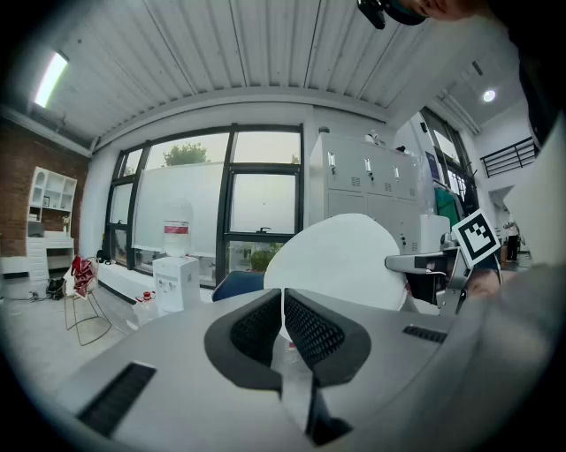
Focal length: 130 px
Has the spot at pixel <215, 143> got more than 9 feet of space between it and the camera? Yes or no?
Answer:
No.
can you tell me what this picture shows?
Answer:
a fisheye view past a gripper's jaws into a bright room with big windows, chairs and a brick wall on the left.
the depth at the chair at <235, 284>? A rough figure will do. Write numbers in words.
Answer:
Three feet.
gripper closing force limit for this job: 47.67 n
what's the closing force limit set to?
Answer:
47.67 n
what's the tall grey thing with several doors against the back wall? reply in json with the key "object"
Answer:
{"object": "locker cabinet"}
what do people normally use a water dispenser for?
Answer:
it's used for getting drinking water.
